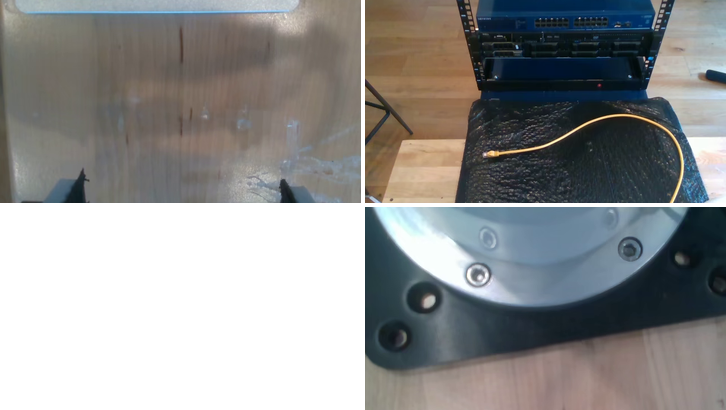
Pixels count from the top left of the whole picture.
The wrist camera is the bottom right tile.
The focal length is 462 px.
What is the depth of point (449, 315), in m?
0.172
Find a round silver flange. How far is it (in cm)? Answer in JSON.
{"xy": [544, 255], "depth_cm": 12.3}
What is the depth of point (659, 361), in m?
0.181
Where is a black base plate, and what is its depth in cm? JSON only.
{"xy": [567, 330], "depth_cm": 16.5}
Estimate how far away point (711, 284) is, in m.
0.182
